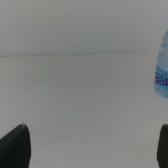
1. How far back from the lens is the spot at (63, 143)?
33.7cm
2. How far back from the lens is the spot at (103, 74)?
51.8cm
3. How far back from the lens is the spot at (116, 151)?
31.9cm
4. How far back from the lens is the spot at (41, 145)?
33.5cm
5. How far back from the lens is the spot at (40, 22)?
59.2cm
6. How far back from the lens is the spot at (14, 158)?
9.5cm
